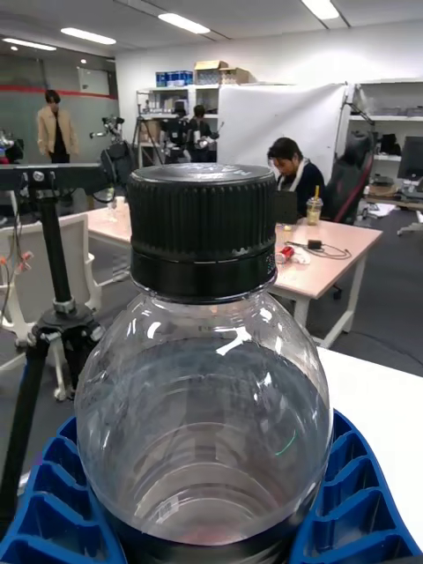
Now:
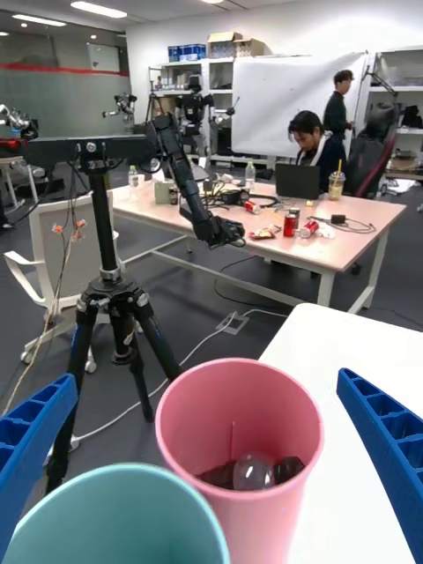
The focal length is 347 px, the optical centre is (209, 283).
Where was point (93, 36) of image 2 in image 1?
[83, 61]
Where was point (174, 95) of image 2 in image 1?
[160, 119]
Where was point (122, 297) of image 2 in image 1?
[75, 330]
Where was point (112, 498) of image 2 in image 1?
out of view
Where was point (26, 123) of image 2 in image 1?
[11, 143]
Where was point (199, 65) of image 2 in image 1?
[186, 91]
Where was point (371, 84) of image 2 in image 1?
[351, 113]
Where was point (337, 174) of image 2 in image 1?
[315, 200]
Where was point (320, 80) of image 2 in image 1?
[302, 108]
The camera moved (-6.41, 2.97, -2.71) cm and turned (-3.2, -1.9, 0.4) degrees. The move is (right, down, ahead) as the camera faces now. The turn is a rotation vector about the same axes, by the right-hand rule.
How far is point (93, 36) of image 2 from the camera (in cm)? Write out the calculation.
Match in image 1: (83, 61)
Lens distortion: small
Corrected for the turn = (83, 61) rotated by (3.2, 1.9, -0.4) degrees = (90, 36)
Disparity in x = 90 - 93 = -3 px, too small to triangulate
Depth by eye ~ 652.6 cm
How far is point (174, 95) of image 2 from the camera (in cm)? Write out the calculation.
Match in image 1: (160, 119)
Lens distortion: small
Corrected for the turn = (160, 119) rotated by (3.2, 1.9, -0.4) degrees = (169, 96)
Disparity in x = 169 - 174 = -5 px, too small to triangulate
Depth by eye ~ 692.1 cm
